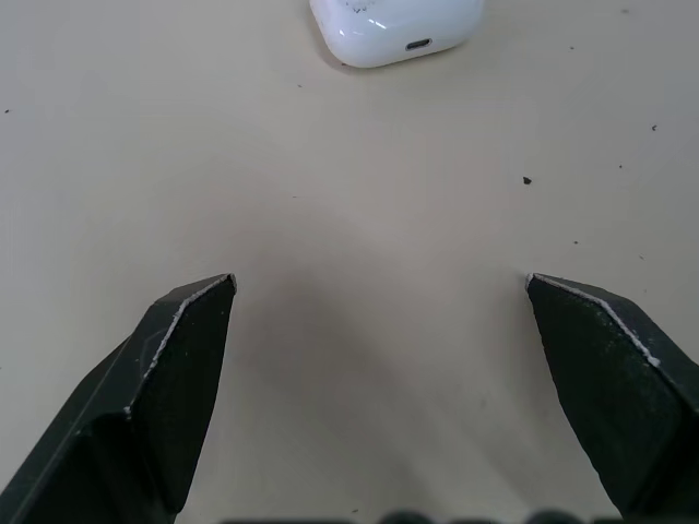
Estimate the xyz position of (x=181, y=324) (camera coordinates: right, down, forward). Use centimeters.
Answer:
(-2.8, 1.0, 7.0)

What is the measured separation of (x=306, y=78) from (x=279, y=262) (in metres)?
0.062

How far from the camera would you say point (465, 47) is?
0.134 meters

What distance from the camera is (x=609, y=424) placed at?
2.80 inches

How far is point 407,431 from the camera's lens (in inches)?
3.73

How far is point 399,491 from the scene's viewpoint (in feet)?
0.297

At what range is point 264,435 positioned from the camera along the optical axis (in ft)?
0.290

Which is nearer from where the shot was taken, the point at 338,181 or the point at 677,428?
the point at 677,428

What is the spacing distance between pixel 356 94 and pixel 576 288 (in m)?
0.084

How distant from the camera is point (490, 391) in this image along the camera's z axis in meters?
0.097

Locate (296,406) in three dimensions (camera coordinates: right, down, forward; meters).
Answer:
(-0.012, 0.031, 0.093)

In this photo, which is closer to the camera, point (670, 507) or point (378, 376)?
point (670, 507)

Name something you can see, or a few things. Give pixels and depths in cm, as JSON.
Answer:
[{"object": "case", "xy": [395, 26], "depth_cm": 12.1}]

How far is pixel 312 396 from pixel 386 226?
46 mm

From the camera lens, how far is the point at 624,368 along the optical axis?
2.66 inches

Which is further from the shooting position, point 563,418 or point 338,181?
point 338,181

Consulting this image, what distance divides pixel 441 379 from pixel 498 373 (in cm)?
1.3

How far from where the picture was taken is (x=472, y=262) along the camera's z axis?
0.355 feet
